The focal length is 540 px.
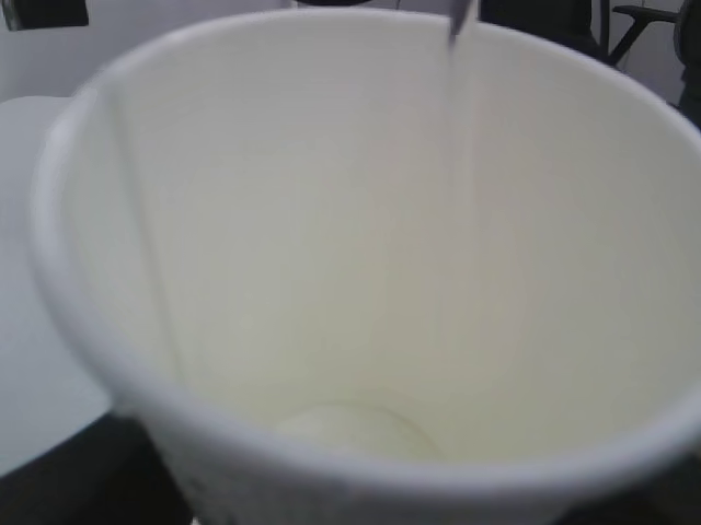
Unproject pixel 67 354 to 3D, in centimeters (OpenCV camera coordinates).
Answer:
(-14.8, 5.8, 28.5)

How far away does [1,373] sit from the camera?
0.895ft

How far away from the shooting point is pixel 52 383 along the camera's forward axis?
26.9 cm

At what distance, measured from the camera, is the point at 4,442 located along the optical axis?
0.788ft

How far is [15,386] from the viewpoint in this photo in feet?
0.875

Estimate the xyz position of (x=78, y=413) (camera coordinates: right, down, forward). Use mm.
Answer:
(-127, 79, 254)

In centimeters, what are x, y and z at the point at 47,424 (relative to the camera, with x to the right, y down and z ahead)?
(-13.8, 8.2, 24.9)

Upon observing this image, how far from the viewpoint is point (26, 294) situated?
0.325 m

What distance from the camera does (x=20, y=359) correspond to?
282 millimetres

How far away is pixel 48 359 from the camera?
282 mm

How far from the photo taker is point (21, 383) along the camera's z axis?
0.269 m

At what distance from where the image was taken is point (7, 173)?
45.6cm

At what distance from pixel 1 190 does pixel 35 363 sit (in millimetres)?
216

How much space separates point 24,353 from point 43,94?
47.6 cm
